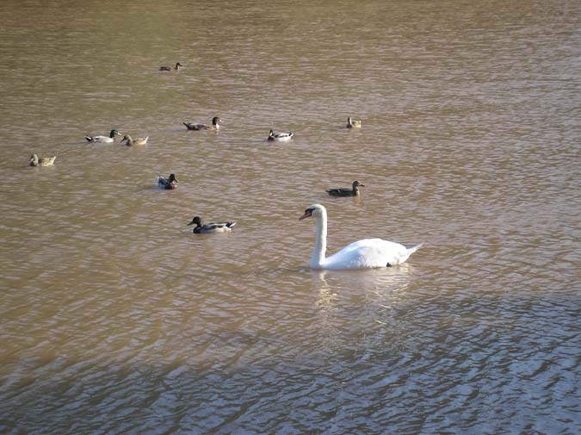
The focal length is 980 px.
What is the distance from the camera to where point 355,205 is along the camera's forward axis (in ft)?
49.7

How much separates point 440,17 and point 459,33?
14.0 ft

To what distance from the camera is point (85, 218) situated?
48.3ft

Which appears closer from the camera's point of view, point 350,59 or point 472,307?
point 472,307

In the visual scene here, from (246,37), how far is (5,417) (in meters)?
24.9

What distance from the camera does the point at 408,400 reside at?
8922 mm

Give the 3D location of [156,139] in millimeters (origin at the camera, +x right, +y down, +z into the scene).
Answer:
(-2691, -1553, 19734)

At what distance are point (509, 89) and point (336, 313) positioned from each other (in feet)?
45.2

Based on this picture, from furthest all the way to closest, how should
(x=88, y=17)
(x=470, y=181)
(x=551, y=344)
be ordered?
1. (x=88, y=17)
2. (x=470, y=181)
3. (x=551, y=344)

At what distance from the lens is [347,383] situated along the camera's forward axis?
927 cm

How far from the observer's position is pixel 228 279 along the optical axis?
40.0ft

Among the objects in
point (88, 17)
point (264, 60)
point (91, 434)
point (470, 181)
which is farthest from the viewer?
point (88, 17)

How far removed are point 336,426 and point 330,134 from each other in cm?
1171

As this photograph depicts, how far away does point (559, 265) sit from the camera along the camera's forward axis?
1230 centimetres

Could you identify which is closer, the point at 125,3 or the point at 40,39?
the point at 40,39

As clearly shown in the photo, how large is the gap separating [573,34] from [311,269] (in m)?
21.9

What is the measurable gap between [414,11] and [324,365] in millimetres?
30639

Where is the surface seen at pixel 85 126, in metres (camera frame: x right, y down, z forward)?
(-4.31, -1.92, 20.70)

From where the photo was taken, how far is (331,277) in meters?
12.3

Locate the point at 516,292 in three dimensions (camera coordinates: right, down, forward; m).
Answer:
(2.64, 0.87, 11.50)

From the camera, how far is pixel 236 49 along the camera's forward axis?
98.0ft

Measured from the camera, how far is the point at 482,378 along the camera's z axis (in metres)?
9.32

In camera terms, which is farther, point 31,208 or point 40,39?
point 40,39
